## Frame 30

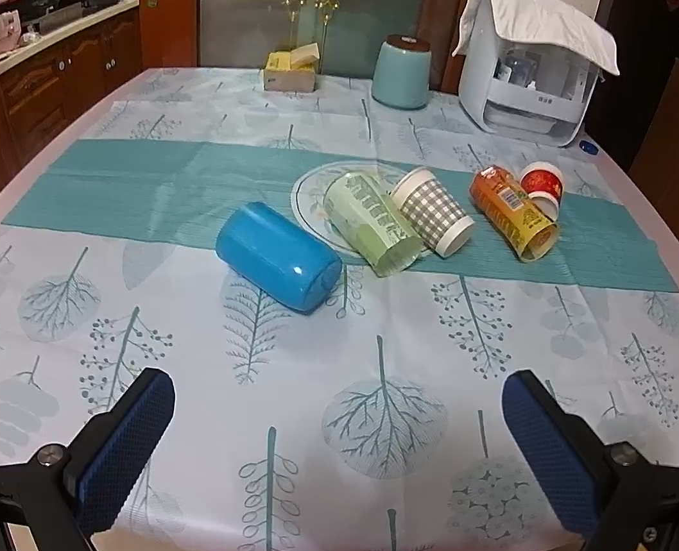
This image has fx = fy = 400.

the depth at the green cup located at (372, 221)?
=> ~473mm
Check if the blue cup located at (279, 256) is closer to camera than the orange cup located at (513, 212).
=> yep
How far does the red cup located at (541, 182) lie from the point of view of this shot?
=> ~599mm
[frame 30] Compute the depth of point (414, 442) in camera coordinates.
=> ~355mm
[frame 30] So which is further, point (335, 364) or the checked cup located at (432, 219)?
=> the checked cup located at (432, 219)
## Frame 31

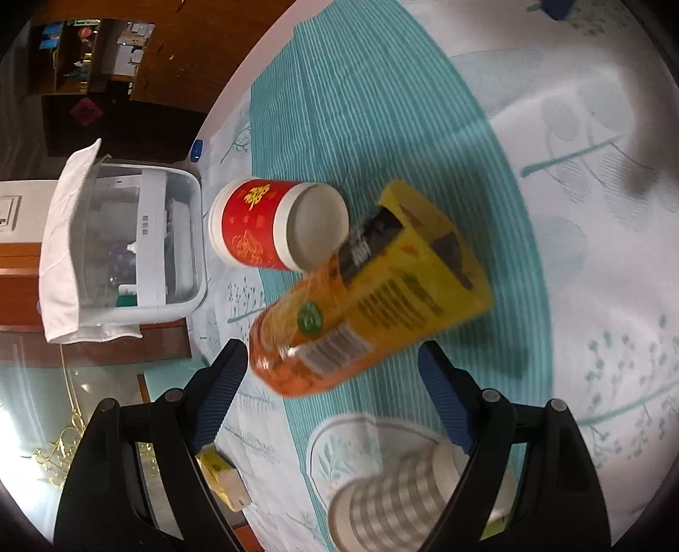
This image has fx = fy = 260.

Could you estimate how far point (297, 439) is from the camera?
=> ~276mm
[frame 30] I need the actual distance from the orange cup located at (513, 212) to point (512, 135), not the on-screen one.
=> ~464mm
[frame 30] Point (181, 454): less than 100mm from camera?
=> nope
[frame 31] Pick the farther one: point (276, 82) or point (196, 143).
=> point (196, 143)
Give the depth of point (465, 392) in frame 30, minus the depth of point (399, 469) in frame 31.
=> 263mm
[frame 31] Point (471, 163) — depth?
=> ~137mm
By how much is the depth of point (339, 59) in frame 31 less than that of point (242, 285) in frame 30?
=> 252mm
